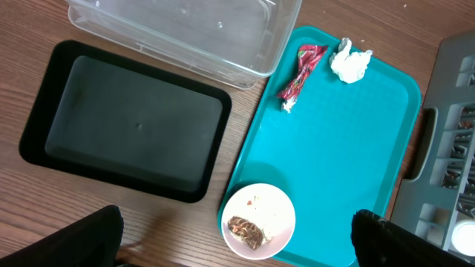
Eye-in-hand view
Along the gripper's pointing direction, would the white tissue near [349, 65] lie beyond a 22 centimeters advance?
Yes.
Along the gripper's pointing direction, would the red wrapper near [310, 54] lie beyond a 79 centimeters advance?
No.
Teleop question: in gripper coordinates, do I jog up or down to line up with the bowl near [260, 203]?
To aim directly at the bowl near [260, 203], the end effector must shift, in its own frame, down.
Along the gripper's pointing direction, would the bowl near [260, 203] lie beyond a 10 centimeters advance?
Yes.
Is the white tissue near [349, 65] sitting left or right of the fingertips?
With respect to the fingers, the white tissue near [349, 65] is located on the right.
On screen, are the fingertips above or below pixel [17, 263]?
In the picture, the fingertips are above pixel [17, 263].
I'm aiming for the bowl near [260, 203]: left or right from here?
In this image, the bowl near [260, 203] sits on the gripper's right.
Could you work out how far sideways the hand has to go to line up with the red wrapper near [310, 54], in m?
To be in line with the red wrapper near [310, 54], the fingertips should slide 0.128 meters to the right.
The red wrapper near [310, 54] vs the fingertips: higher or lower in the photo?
In the photo, the red wrapper near [310, 54] appears higher than the fingertips.
